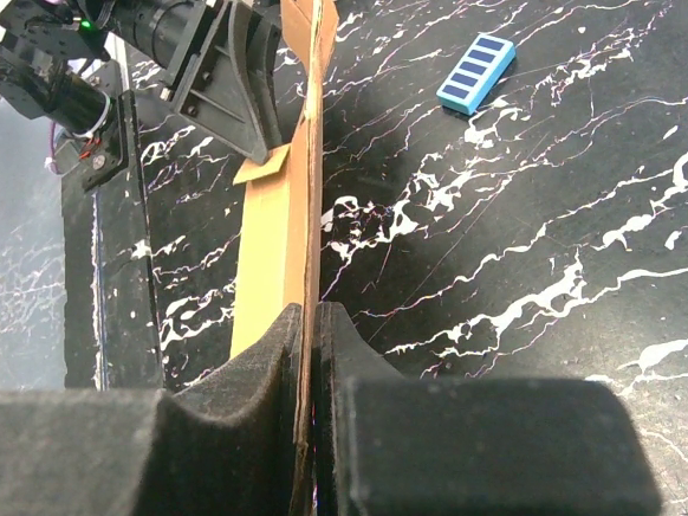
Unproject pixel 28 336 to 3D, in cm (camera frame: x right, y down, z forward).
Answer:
(-35.2, 8.8, 50.9)

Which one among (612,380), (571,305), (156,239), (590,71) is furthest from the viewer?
(156,239)

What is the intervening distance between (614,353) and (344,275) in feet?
0.590

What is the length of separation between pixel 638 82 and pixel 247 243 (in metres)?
0.293

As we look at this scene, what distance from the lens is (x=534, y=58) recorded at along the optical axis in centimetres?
33.8

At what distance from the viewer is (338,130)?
15.74 inches

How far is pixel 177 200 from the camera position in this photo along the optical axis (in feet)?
1.531

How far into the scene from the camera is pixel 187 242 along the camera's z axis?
440mm

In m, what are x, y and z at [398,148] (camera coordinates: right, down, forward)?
(0.043, -0.086, 0.365)

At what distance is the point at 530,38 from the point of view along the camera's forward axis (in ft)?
1.133

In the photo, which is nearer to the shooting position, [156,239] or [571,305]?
[571,305]

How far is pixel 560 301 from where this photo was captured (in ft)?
0.906

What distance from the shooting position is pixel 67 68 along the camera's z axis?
52.3 cm

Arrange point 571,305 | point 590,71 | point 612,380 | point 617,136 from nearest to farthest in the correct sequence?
point 612,380 → point 571,305 → point 617,136 → point 590,71

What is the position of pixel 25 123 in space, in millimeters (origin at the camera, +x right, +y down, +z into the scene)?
(-485, -204, 694)

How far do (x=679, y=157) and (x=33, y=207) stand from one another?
686mm

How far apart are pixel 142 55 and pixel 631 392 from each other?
640mm

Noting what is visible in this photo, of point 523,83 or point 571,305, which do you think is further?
point 523,83

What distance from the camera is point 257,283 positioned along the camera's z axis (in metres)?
0.346

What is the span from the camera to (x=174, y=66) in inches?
14.15

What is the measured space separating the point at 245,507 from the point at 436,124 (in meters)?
0.333

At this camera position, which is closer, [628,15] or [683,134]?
[683,134]

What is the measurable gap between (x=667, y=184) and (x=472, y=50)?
0.164 m
